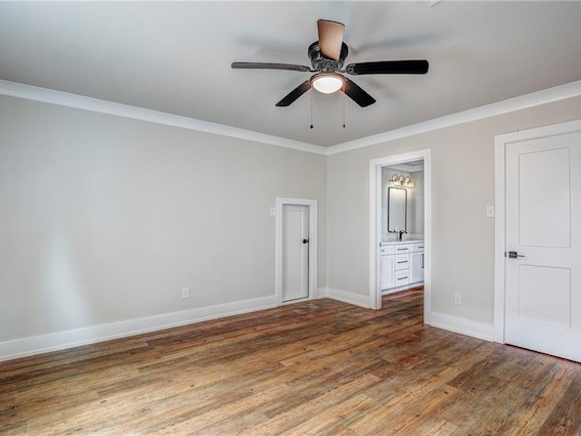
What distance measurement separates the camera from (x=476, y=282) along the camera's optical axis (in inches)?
144

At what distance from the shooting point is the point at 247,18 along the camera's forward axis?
6.90 ft

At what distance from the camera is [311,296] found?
5.40 m

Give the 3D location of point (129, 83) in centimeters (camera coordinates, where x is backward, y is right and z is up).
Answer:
(-310, -153, 128)

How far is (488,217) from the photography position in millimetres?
3556

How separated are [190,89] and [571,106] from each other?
3.69 m

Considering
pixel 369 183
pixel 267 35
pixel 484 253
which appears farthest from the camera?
pixel 369 183

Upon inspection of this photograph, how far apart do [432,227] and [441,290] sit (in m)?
0.79

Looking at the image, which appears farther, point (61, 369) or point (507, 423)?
point (61, 369)

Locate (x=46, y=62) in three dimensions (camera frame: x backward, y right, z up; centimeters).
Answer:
(-274, -204, 129)

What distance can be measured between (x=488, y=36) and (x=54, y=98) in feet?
13.0

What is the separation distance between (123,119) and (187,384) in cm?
293

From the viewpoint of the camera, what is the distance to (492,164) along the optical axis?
3.52 m

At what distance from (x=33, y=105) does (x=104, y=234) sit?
1.44m

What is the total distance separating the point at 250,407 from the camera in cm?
227

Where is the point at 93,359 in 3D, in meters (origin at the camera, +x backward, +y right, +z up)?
(-3.08, -1.86, -1.34)

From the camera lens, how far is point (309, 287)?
5434 mm

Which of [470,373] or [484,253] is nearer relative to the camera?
[470,373]

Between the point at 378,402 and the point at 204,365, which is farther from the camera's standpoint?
the point at 204,365

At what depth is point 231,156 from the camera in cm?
454

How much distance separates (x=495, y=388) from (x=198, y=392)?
91.2 inches

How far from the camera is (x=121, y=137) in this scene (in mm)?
3727

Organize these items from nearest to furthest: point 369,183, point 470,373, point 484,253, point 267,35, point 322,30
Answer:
point 322,30 < point 267,35 < point 470,373 < point 484,253 < point 369,183
